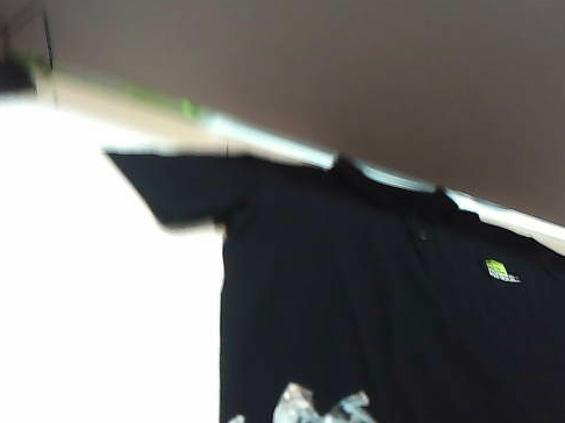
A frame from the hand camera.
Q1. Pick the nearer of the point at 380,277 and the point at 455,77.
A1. the point at 380,277

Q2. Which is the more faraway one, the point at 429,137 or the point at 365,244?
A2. the point at 429,137

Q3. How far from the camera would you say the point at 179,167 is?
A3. about 593 mm

